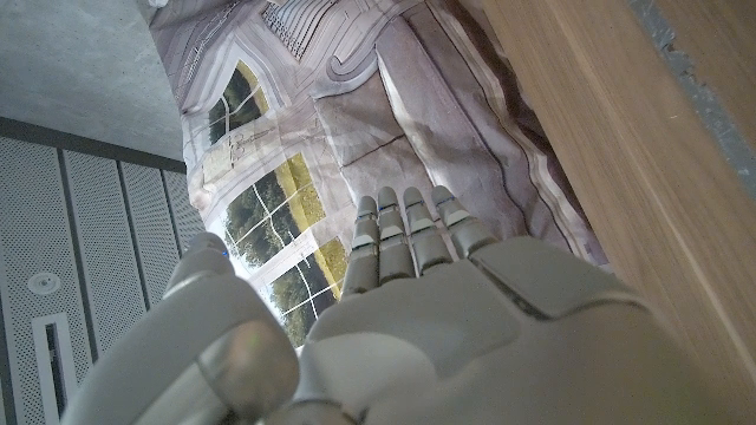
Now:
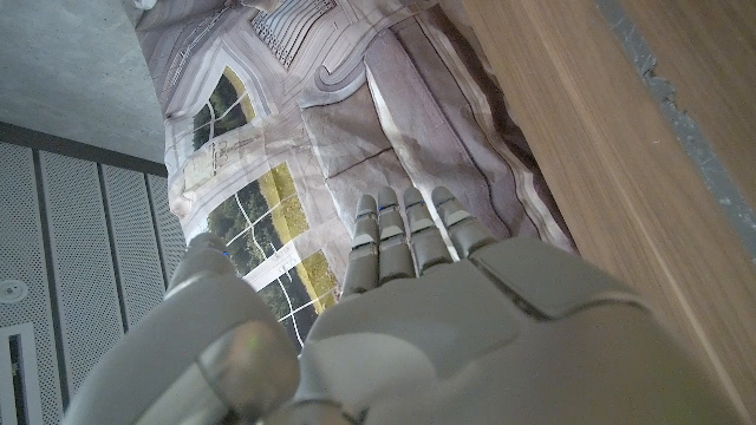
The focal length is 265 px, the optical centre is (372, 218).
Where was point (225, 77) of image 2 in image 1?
[238, 71]
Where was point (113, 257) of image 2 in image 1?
[136, 250]
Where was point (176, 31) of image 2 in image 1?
[189, 27]
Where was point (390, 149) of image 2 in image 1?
[403, 136]
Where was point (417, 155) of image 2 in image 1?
[430, 141]
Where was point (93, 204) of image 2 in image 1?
[115, 200]
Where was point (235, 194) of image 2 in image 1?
[253, 184]
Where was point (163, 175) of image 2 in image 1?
[179, 170]
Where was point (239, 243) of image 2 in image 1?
[258, 232]
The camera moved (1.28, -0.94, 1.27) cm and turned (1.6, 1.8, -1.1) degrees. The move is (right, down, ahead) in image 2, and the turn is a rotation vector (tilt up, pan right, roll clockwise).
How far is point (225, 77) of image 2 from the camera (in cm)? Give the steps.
In image 1: (238, 71)
Lens distortion: small, but non-square pixels can throw off triangulation
Depth by eye ≈ 69.1 cm
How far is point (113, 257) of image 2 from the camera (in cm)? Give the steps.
In image 1: (136, 250)
Lens distortion: small
Corrected for the turn = (136, 250) rotated by (-1.6, -1.8, 1.1) degrees = (119, 254)
Shift in x = 119 - 113 = 6 px, too small to triangulate
Depth by eye ≈ 113.5 cm
